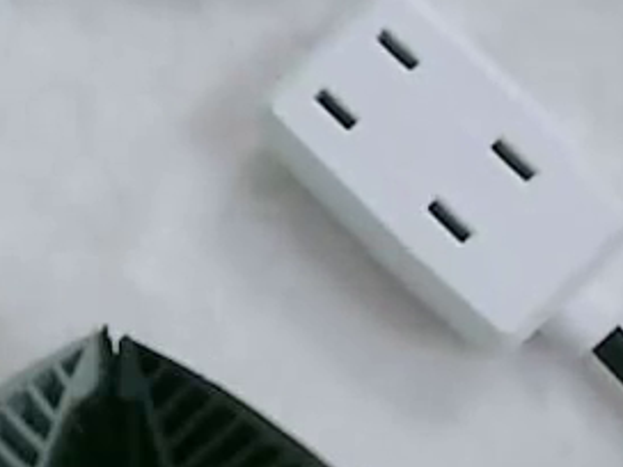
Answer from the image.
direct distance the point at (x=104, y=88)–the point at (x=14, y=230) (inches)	1.1
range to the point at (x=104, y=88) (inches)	7.0
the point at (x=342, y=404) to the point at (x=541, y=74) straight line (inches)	2.4
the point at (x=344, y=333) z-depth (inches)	6.5
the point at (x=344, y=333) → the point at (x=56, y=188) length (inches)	2.2
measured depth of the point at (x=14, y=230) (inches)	6.8
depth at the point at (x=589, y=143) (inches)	6.5
